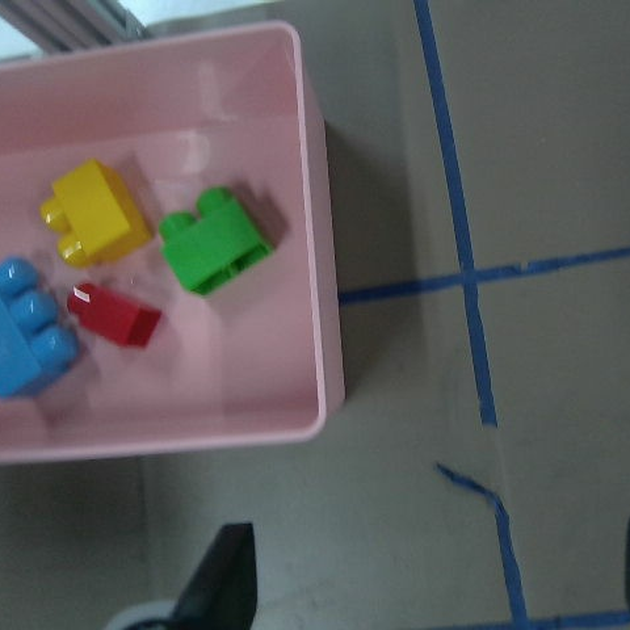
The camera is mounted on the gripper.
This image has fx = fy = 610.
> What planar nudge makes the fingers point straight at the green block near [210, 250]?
136 millimeters to the left, then 73 millimeters up
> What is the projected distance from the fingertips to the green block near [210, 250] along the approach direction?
About 264 millimeters
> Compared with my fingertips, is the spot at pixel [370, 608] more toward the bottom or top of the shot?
Bottom
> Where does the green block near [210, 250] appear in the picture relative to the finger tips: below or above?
Above
